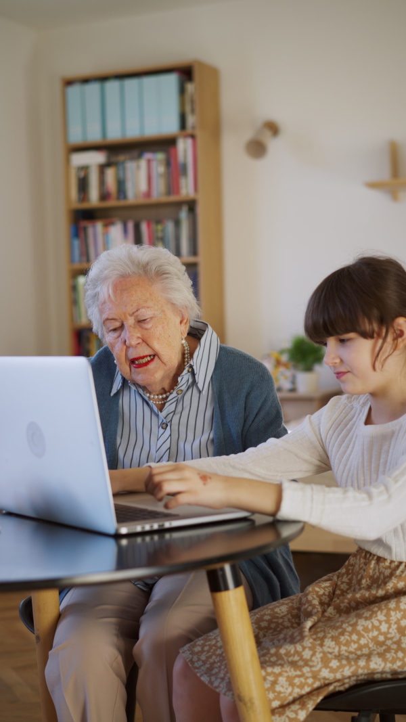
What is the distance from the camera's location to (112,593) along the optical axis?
4.81 ft

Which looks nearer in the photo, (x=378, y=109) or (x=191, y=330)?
(x=191, y=330)

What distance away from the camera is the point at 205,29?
4.59 meters

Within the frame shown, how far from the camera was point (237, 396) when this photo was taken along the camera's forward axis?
1.69 m

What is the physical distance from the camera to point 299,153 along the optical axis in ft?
14.7

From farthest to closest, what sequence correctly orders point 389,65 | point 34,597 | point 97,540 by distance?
point 389,65, point 34,597, point 97,540

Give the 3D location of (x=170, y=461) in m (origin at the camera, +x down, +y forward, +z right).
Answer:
(0.22, 1.68, -0.07)

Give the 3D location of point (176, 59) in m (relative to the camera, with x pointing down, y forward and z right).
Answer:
(-1.81, 4.64, -0.16)

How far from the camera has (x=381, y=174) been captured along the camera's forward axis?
4.33 metres

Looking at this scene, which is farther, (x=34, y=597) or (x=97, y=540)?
(x=34, y=597)

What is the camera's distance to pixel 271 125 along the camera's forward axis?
4461mm

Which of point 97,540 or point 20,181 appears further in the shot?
point 20,181

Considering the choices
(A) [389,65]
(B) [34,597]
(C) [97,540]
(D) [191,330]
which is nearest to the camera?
(C) [97,540]

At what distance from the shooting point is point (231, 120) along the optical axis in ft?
15.1

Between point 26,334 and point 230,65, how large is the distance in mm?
2040

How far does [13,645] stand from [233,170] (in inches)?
120

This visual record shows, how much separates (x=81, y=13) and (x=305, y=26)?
135 centimetres

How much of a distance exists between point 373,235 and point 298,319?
639 mm

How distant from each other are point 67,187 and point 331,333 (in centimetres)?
362

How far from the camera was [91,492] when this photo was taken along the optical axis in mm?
1050

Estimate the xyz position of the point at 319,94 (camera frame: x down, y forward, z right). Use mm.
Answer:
(-1523, 4414, 663)

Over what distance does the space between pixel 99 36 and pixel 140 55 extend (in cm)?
32

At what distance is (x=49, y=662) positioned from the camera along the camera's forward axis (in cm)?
134
